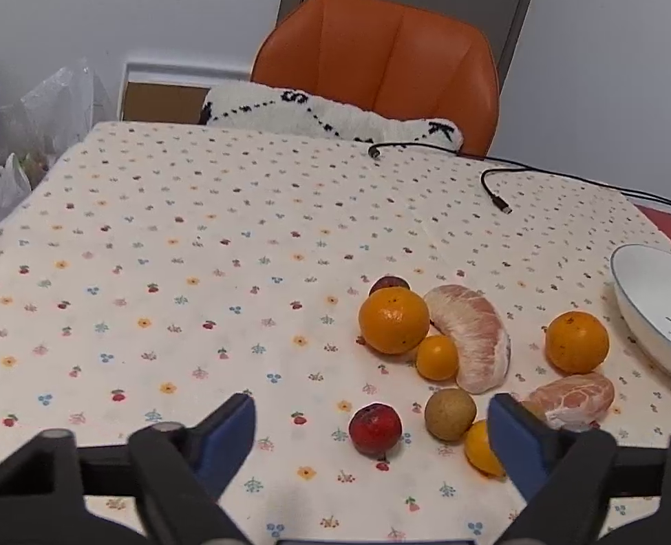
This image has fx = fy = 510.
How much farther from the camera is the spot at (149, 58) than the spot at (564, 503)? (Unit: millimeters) 1473
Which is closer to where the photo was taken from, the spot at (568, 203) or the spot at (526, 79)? spot at (568, 203)
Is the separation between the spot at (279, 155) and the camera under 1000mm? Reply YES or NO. YES
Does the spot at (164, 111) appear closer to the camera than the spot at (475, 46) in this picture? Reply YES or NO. NO
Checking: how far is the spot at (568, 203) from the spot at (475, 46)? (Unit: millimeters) 479
